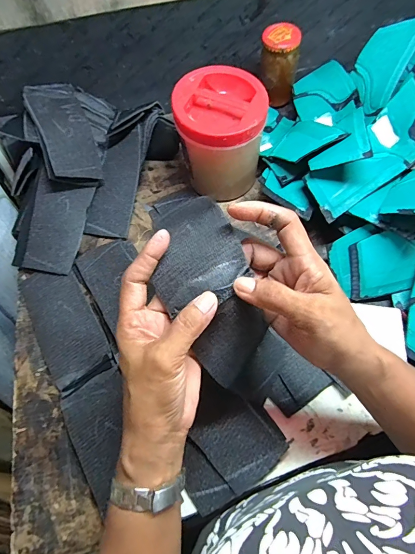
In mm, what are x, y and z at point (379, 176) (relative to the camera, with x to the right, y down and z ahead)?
(222, -130, 448)

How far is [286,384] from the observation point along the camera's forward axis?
1.241 feet

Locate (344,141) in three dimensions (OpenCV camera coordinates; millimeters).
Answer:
(171, -169, 433)

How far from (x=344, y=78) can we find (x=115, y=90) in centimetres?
39.5

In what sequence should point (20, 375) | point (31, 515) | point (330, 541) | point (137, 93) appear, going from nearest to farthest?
point (330, 541) < point (31, 515) < point (20, 375) < point (137, 93)

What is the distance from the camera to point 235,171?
488 mm

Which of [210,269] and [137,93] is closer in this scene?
[210,269]

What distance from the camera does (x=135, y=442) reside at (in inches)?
9.57

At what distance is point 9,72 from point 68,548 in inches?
26.79

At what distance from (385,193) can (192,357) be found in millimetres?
340

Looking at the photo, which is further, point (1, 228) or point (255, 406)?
point (1, 228)

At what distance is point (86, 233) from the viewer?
0.522 metres

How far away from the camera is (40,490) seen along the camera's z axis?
0.372m

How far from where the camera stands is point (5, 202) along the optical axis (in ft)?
1.669

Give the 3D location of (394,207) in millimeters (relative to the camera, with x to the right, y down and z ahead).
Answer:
(220, -82, 406)

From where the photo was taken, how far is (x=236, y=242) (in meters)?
0.269

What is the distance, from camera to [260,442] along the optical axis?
347 mm

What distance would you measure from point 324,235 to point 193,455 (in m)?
0.328

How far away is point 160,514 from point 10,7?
0.671 m

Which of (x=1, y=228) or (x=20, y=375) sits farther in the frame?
(x=1, y=228)

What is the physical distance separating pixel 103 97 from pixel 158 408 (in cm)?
60.3

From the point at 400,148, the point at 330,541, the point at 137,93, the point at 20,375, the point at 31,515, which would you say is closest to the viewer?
the point at 330,541

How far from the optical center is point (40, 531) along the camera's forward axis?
0.353 metres
